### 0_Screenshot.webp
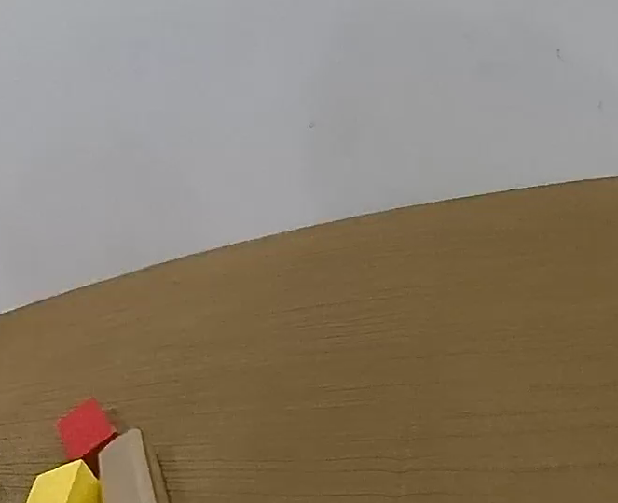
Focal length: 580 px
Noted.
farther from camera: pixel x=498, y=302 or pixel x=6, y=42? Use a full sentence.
Between pixel x=6, y=42 and pixel x=498, y=302, the one that lies farther from the camera is pixel x=6, y=42.
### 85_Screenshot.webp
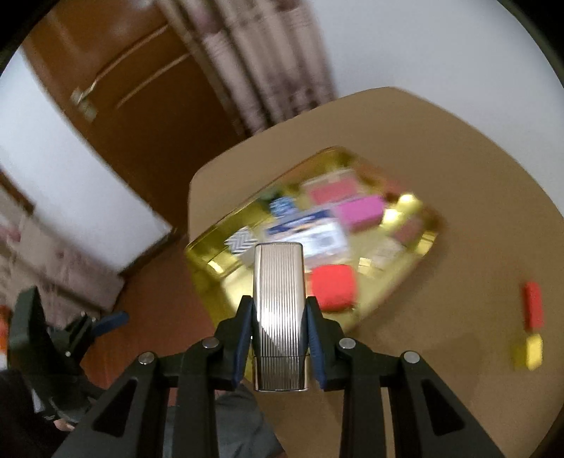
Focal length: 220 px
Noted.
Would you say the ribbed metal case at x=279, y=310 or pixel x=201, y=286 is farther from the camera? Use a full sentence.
Looking at the ribbed metal case at x=279, y=310 and pixel x=201, y=286, the one further back is pixel x=201, y=286.
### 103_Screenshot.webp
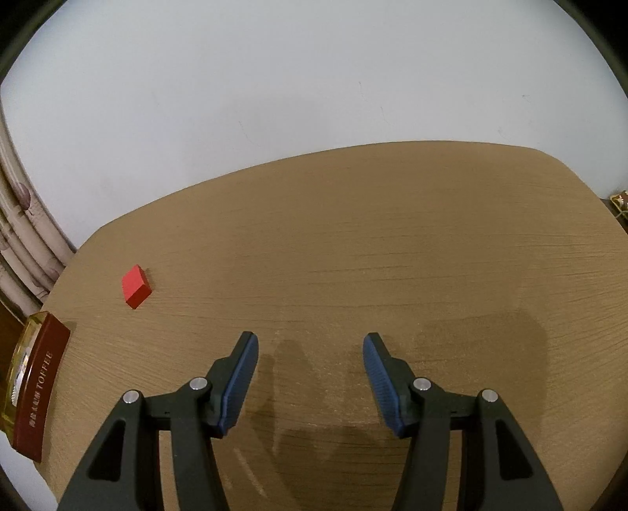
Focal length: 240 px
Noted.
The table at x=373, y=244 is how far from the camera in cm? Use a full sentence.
The table at x=373, y=244 appears at a camera distance of 19.6 centimetres.
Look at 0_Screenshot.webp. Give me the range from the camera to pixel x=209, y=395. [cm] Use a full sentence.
The camera sees pixel x=209, y=395 at a depth of 28.8 centimetres.
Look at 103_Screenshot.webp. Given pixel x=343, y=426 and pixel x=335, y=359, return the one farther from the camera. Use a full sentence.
From the camera's viewpoint, the farther of pixel x=343, y=426 and pixel x=335, y=359 is pixel x=335, y=359.
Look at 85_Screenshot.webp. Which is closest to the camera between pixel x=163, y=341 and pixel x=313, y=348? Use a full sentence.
Comparing pixel x=163, y=341 with pixel x=313, y=348, the nearer to the camera is pixel x=313, y=348.
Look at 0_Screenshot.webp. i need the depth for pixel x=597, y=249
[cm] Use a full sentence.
The camera sees pixel x=597, y=249 at a depth of 28.1 centimetres.
